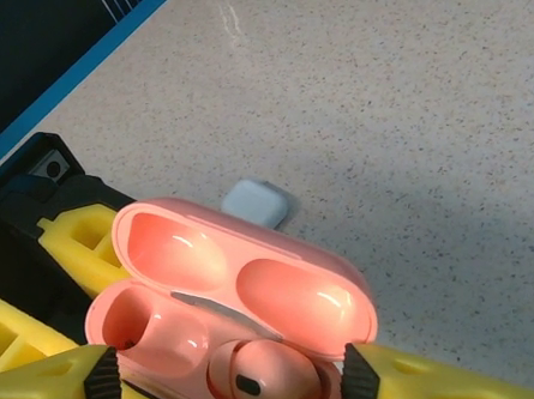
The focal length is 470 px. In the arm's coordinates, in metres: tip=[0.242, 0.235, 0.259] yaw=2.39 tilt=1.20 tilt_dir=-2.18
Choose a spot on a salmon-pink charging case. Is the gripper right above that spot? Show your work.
Salmon-pink charging case: pixel (198, 315)
Where the gripper would land: (234, 372)
Error right in the picture ≈ -0.007 m
Error up in the picture ≈ 0.014 m
Picture right, in the arm's axes = (cos(yaw), sin(yaw)) = (cos(2.39), sin(2.39)) = (-0.731, 0.683)
Picture up, in the arm's axes = (-sin(yaw), cos(yaw)) = (-0.683, -0.731)
Move = error right * picture right + error up * picture up = -0.007 * (-0.731, 0.683) + 0.014 * (-0.683, -0.731) = (-0.004, -0.015) m
Target = tip + move = (0.242, 0.235) + (-0.004, -0.015) = (0.238, 0.220) m
Distance to move = sqrt((-0.004)^2 + (-0.015)^2) = 0.016 m
Lined up (within 0.02 m)? 0.016 < 0.02, so yes
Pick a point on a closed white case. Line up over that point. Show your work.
Closed white case: pixel (257, 203)
Where the gripper would land: (234, 372)
Error right in the picture ≈ -0.055 m, after correcting for the viewing angle (in raw pixels, the point is right of the landing spot)
Error up in the picture ≈ 0.232 m
Picture right, in the arm's axes = (cos(yaw), sin(yaw)) = (cos(2.39), sin(2.39)) = (-0.731, 0.683)
Picture up, in the arm's axes = (-sin(yaw), cos(yaw)) = (-0.683, -0.731)
Move = error right * picture right + error up * picture up = -0.055 * (-0.731, 0.683) + 0.232 * (-0.683, -0.731) = (-0.118, -0.207) m
Target = tip + move = (0.242, 0.235) + (-0.118, -0.207) = (0.124, 0.028) m
Distance to move = sqrt((-0.118)^2 + (-0.207)^2) = 0.238 m
Lined up to begin with (within 0.02 m)? 0.238 >= 0.02, so no
